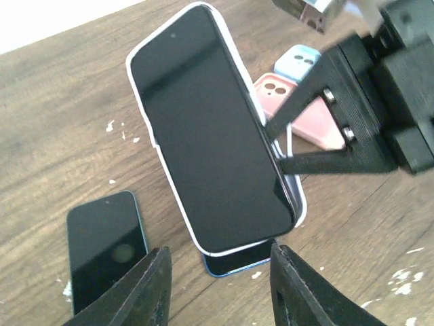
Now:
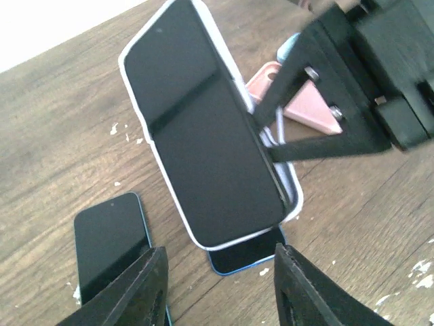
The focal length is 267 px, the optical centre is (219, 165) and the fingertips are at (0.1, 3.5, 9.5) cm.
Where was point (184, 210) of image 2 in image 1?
[188, 215]
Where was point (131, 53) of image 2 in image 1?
[140, 55]
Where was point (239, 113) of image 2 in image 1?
[254, 125]
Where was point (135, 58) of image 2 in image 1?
[143, 60]
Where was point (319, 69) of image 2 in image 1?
[337, 92]
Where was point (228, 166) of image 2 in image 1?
[239, 173]
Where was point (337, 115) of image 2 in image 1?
[348, 136]
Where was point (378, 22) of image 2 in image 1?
[402, 59]
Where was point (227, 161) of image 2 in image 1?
[238, 168]
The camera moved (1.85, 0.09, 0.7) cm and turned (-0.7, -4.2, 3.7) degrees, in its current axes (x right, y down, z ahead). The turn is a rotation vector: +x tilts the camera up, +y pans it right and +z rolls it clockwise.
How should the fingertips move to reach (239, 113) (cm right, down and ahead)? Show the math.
Match in image 1: (254, 125)
Lens distortion: small
With the camera's turn undone = (254, 125) rotated by (0.7, 4.2, -3.7) degrees = (271, 118)
Shift in x = 271 - 239 = 32 px
Pixels from centre = 271 - 219 = 52 px
Depth = (focal length · move right - pixels from centre · move ahead) / shift = (267 · 1.85 - 52 · 0.7) / 32 = (493.95 - 36.4) / 32 = 457.55 / 32 = 14.3 cm
Right of the camera = (x - centre x) · depth / focal length = (239 - 219) · 14.3 / 267 = 1.1 cm
Down from the camera = (y - centre y) · depth / focal length = (113 - 165) · 14.3 / 267 = -2.8 cm
Offset = (right, down, depth) - fingertips = (1.1, -2.8, 14.3) - (0.1, 3.5, 9.5) = (1.0, -6.3, 4.8) cm
Between the fingers? no
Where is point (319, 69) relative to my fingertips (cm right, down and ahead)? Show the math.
Match in image 1: (337, 92)
Lens distortion: small
With the camera's turn undone = (337, 92) rotated by (0.7, 4.2, -3.7) degrees = (356, 77)
Shift in x = 356 - 319 = 37 px
Pixels from centre = 356 - 219 = 137 px
Depth = (focal length · move right - pixels from centre · move ahead) / shift = (267 · 1.85 - 137 · 0.7) / 37 = (493.95 - 95.9) / 37 = 398.05 / 37 = 10.8 cm
Right of the camera = (x - centre x) · depth / focal length = (319 - 219) · 10.8 / 267 = 4.0 cm
Down from the camera = (y - centre y) · depth / focal length = (69 - 165) · 10.8 / 267 = -3.9 cm
Offset = (right, down, depth) - fingertips = (4.0, -3.9, 10.8) - (0.1, 3.5, 9.5) = (3.9, -7.4, 1.3) cm
Between the fingers? no
